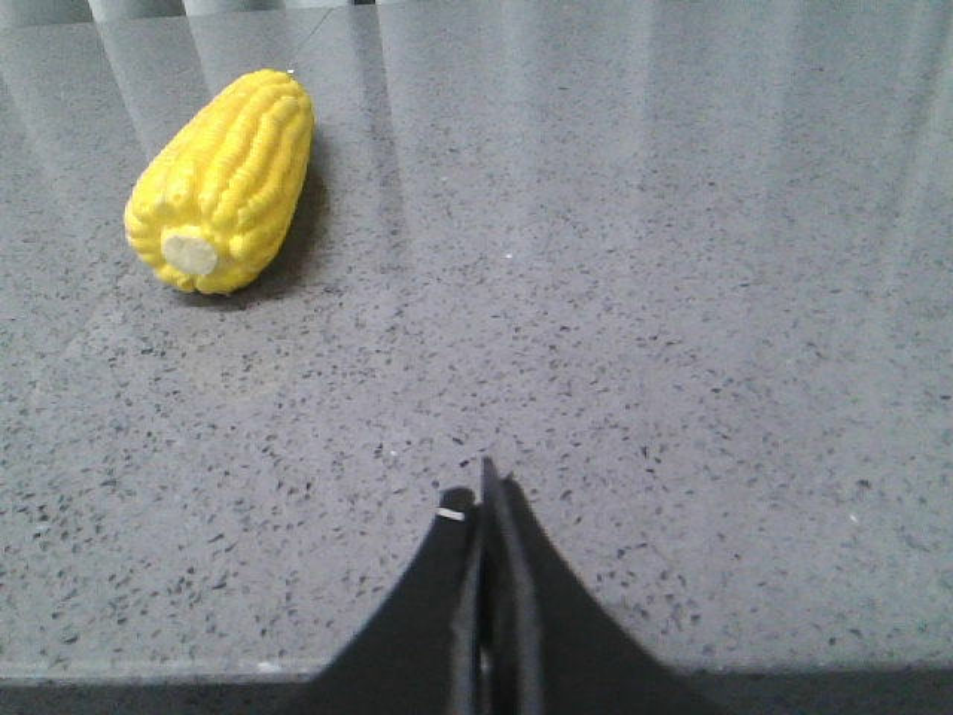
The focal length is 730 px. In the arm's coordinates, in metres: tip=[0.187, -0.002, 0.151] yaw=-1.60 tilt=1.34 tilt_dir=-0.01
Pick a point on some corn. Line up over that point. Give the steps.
Corn: pixel (210, 209)
Going straight down, the gripper lands at: (511, 696)
Gap right in the image ≈ -0.088 m
Gap up in the image ≈ 0.143 m
Image right, in the arm's axes = (cos(yaw), sin(yaw)) = (cos(-1.60), sin(-1.60)) = (-0.029, -1.000)
Image up, in the arm's axes = (-sin(yaw), cos(yaw)) = (1.000, -0.029)
Move = gap right × image right + gap up × image up = -0.088 × (-0.029, -1.000) + 0.143 × (1.000, -0.029) = (0.146, 0.084) m
Target = tip + move = (0.187, -0.002) + (0.146, 0.084) = (0.333, 0.082) m
Distance to move = √(0.146² + 0.084²) = 0.168 m
Lined up before moving (within 0.02 m)? 0.168 ≥ 0.02, so no
